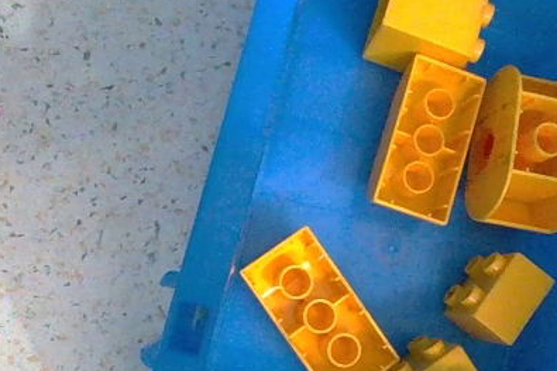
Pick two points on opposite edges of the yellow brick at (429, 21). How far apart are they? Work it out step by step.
Actual size ≈ 4.4 cm
Edges: (380, 3), (482, 42)
Size in pixels = √((482 − 380)² + (42 − 3)²) = 109 px
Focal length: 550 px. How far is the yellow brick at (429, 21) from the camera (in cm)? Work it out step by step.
Depth = focal length × actual size / size in pixels = 550 × 4.4 / 109 = 22.2 cm
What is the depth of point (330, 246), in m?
0.237
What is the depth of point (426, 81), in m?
0.228
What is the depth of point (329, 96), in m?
0.240
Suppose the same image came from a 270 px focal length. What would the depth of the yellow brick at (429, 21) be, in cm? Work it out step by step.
Depth = focal length × actual size / size in pixels = 270 × 4.4 / 109 = 10.9 cm
